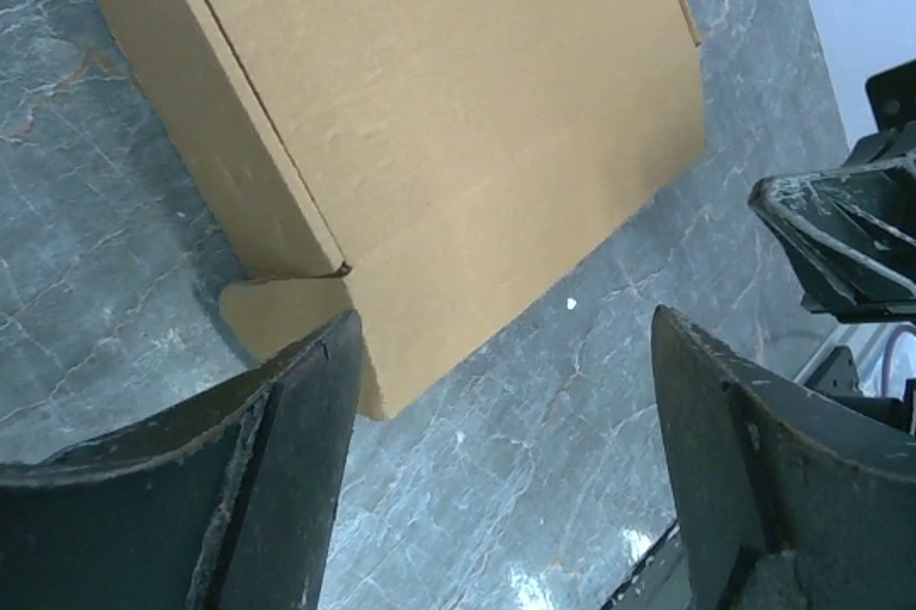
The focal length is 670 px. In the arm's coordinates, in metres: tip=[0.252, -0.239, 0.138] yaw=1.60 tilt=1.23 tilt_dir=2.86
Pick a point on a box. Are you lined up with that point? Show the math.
Box: pixel (412, 46)
Where the gripper would land, going straight down: (272, 362)
Offset right in the picture ≈ 0.013 m
Offset up in the picture ≈ 0.104 m
Picture right, in the arm's axes = (cos(yaw), sin(yaw)) = (cos(1.60), sin(1.60)) = (-0.029, 1.000)
Picture up, in the arm's axes = (-sin(yaw), cos(yaw)) = (-1.000, -0.029)
Move = offset right × picture right + offset up × picture up = 0.013 × (-0.029, 1.000) + 0.104 × (-1.000, -0.029) = (-0.104, 0.010) m
Target = tip + move = (0.252, -0.239) + (-0.104, 0.010) = (0.148, -0.229) m
Distance to move = √((-0.104)² + 0.010²) = 0.104 m
Lined up (within 0.02 m)? 0.104 ≥ 0.02, so no
